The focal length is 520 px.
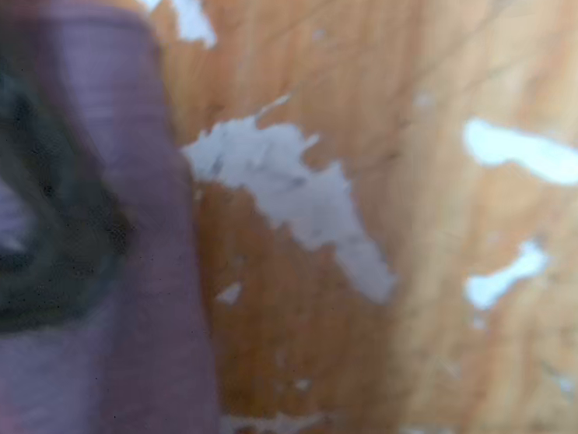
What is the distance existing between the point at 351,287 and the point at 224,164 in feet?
0.088

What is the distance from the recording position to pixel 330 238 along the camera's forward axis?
8.6 centimetres

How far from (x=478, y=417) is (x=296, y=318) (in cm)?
2.7

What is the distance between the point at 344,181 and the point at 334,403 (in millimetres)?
34

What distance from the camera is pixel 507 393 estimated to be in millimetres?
82

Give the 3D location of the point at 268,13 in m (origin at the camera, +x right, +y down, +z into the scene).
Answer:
(-0.003, -0.029, 0.081)

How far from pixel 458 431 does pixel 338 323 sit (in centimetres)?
2.0

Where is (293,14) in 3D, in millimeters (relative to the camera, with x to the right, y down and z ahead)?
(0, -28, 80)

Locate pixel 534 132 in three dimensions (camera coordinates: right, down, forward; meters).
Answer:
(0.028, -0.010, 0.074)

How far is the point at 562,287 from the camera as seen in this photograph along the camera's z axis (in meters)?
0.077

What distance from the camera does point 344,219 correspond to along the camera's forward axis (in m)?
0.084

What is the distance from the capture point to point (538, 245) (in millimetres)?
76

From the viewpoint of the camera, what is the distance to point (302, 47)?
8.0 centimetres

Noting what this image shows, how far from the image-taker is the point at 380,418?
0.089 metres

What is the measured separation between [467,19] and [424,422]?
5.3 centimetres

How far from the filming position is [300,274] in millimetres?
88

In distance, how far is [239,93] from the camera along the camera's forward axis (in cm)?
8.5

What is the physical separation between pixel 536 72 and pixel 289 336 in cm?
5.0
